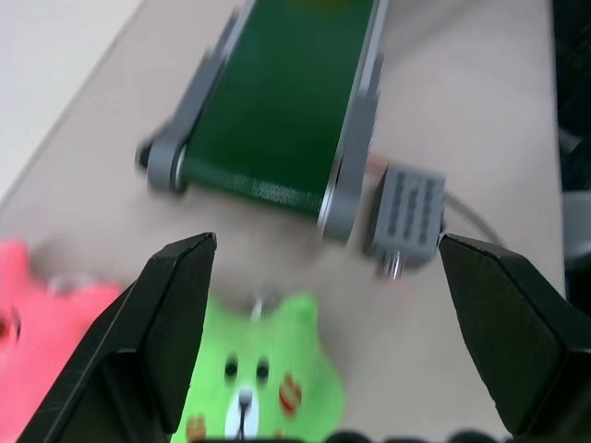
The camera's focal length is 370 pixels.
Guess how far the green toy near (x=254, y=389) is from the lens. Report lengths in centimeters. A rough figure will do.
17 centimeters.
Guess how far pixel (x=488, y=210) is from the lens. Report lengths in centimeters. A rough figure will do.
27 centimeters.
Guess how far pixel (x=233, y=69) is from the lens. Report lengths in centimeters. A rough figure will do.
22 centimeters.
